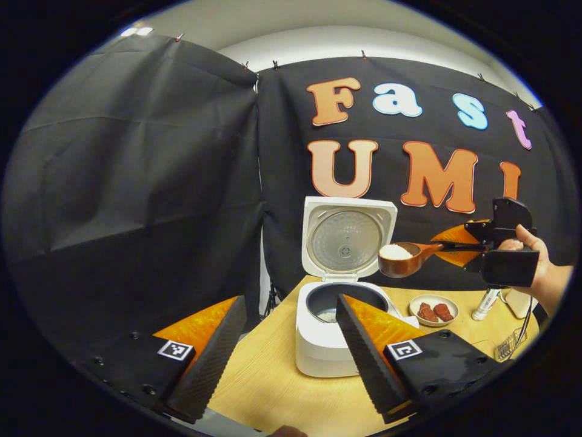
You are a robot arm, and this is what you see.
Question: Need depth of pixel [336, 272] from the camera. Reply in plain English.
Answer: Looking through the camera, pixel [336, 272] is about 53.2 cm away.

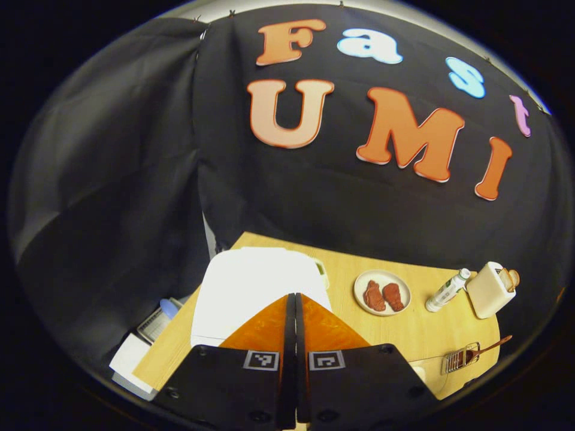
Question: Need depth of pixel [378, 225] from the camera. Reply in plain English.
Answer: Looking through the camera, pixel [378, 225] is about 68.4 cm away.

